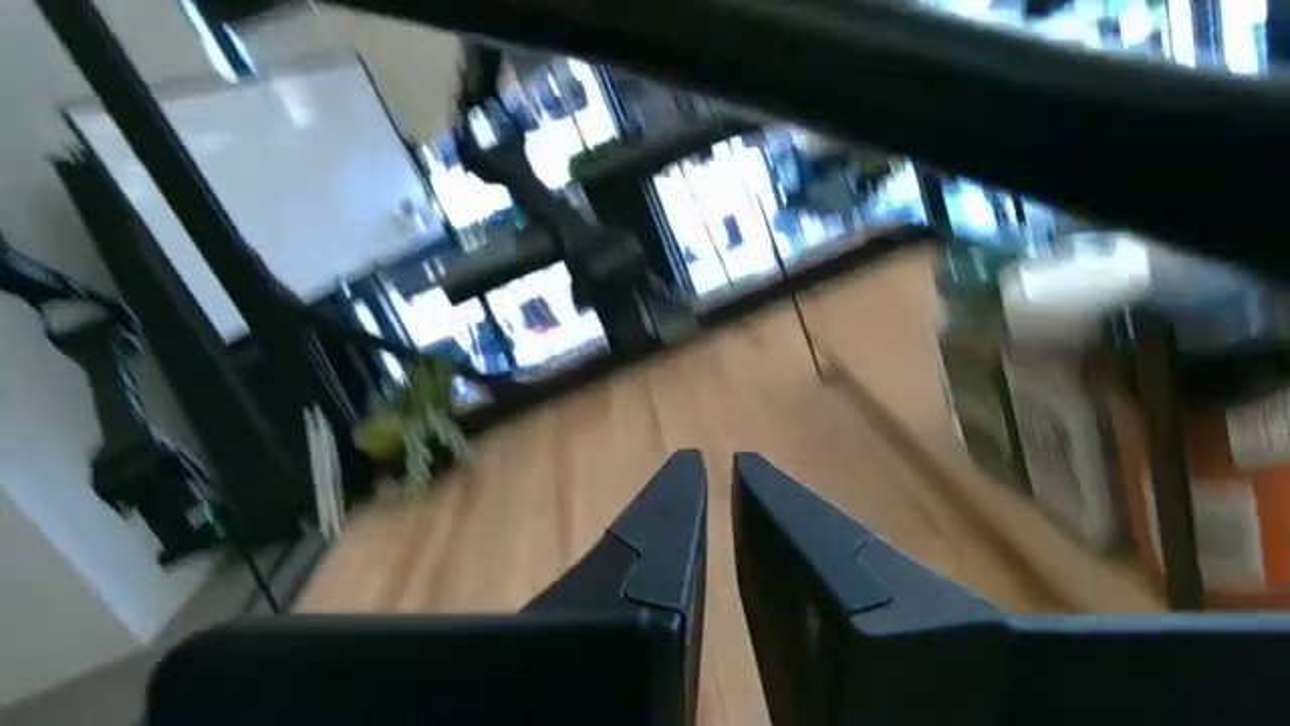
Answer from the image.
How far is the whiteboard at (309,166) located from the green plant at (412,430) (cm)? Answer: 288 cm
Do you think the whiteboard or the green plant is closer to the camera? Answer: the green plant
